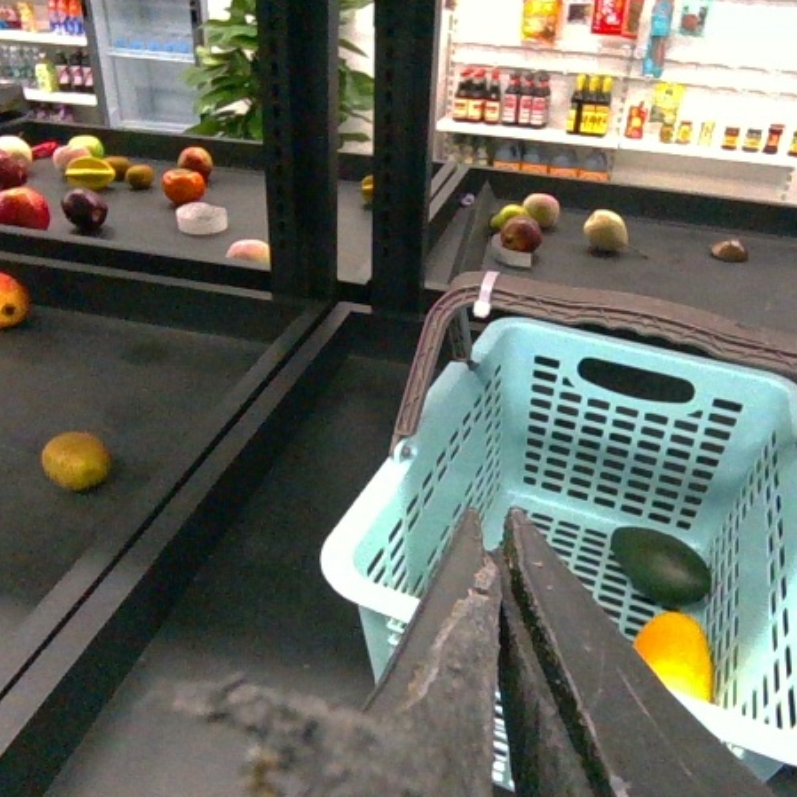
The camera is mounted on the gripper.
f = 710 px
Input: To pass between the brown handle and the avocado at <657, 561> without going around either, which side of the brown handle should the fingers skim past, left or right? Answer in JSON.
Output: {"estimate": "left"}
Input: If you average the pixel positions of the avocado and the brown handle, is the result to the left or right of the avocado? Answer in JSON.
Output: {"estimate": "right"}
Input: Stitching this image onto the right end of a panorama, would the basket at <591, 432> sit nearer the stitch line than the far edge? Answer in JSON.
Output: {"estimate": "no"}
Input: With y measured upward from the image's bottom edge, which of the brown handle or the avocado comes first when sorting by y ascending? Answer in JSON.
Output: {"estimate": "the avocado"}
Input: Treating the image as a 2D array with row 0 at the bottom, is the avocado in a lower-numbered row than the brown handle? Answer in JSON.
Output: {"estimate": "yes"}
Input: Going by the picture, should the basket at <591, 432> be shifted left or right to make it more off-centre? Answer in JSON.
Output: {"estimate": "right"}
